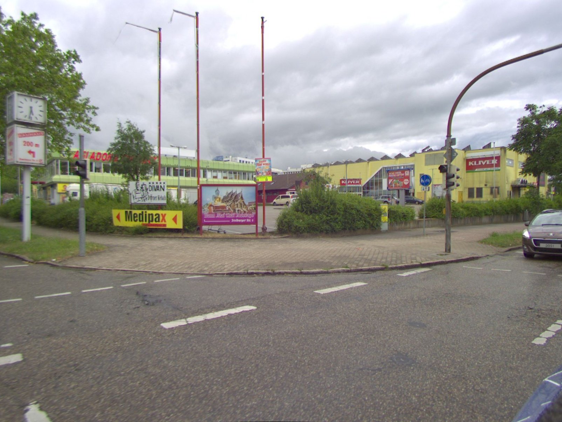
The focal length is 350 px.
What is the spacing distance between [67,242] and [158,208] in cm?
477

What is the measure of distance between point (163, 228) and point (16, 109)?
21.8 ft

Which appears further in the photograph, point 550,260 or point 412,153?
point 412,153

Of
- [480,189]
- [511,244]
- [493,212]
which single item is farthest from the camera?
[480,189]

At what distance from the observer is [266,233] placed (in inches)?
587

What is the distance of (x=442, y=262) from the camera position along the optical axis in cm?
1037

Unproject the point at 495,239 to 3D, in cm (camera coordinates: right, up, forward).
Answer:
(937, -120, 1538)

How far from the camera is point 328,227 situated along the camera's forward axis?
16.1 m

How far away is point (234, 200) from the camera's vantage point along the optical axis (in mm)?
14529

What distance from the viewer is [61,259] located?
9.82 metres

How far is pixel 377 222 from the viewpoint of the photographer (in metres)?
18.5

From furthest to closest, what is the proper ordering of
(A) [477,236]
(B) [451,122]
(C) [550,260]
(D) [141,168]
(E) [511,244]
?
(D) [141,168] > (A) [477,236] > (E) [511,244] > (B) [451,122] > (C) [550,260]

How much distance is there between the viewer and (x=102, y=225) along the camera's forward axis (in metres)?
15.3

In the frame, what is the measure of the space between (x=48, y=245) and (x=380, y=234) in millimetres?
14027

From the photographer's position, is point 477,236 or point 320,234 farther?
point 477,236

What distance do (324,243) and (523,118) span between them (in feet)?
47.8

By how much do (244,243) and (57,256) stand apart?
19.5ft

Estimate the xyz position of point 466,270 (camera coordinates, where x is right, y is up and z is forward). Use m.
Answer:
(4.73, -1.45, 8.95)

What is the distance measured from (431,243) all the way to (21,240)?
594 inches

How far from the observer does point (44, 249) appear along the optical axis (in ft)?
35.5

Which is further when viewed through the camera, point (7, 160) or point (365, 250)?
point (7, 160)

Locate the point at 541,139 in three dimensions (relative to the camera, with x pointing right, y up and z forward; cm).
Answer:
(1445, 381, 1954)

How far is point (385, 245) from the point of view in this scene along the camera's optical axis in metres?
13.1
